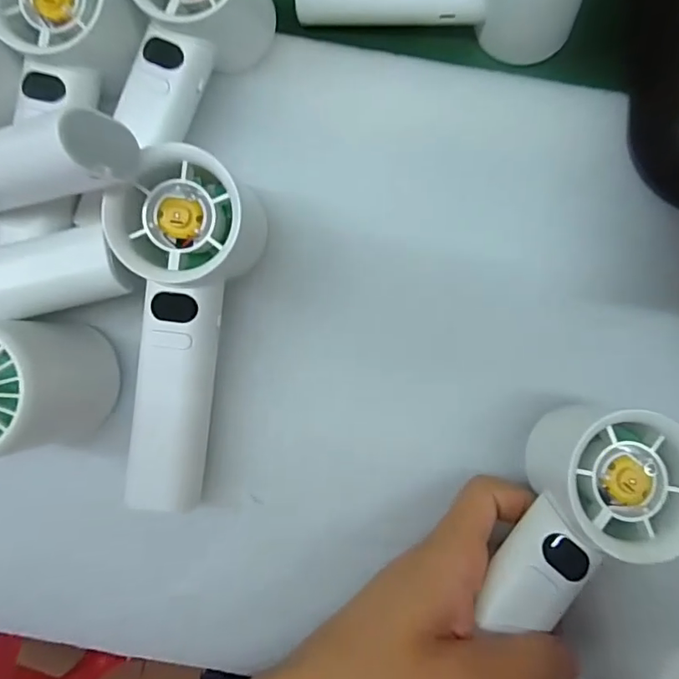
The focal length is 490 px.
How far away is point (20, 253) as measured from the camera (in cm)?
22.6

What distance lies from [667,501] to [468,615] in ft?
0.298

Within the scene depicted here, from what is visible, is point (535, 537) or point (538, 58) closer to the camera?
point (535, 537)

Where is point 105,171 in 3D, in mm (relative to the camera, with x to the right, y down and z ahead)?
(-85, -62, 181)

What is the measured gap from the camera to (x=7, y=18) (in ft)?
0.733

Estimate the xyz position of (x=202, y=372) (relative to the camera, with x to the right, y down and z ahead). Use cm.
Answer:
(-6.1, 1.4, 23.0)

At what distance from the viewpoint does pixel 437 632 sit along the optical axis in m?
0.184

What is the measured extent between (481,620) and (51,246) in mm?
243

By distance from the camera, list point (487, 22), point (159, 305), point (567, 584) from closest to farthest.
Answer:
point (567, 584)
point (159, 305)
point (487, 22)

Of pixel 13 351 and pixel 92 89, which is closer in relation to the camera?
pixel 13 351

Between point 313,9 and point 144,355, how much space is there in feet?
0.687

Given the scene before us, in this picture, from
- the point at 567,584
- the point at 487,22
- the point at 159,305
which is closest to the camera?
the point at 567,584

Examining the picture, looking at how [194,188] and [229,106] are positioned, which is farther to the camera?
[229,106]

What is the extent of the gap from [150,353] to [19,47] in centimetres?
14.8

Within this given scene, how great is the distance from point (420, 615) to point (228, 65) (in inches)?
10.45

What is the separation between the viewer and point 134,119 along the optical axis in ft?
0.749

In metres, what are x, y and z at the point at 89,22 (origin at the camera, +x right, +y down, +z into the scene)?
(-0.111, -0.142, 0.217)

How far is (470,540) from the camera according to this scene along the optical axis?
201mm

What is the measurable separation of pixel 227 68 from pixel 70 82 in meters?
0.073

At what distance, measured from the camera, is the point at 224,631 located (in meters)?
0.242

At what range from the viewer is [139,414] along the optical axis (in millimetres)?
229

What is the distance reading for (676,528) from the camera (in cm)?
18.5

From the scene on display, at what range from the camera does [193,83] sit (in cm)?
23.2
